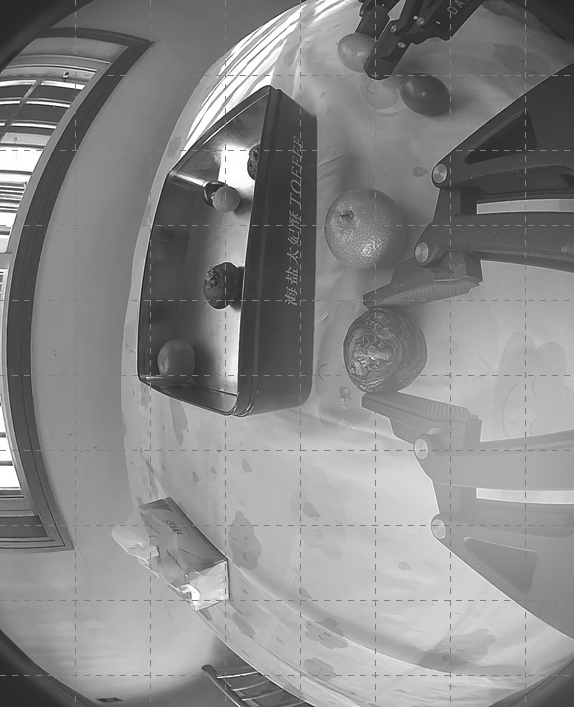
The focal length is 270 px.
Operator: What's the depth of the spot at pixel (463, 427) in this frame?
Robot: 6.4 cm
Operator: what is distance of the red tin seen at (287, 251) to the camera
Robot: 14.1 cm
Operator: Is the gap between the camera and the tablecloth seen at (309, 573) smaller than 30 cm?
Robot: yep
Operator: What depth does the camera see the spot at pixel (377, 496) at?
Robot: 12.8 cm
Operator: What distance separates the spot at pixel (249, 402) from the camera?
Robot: 13.0 cm
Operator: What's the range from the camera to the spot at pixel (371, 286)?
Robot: 13.6 cm
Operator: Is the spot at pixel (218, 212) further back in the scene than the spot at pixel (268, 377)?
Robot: yep
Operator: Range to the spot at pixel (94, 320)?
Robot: 48.5 cm
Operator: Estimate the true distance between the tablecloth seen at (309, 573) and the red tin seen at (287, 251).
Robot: 22.2 cm
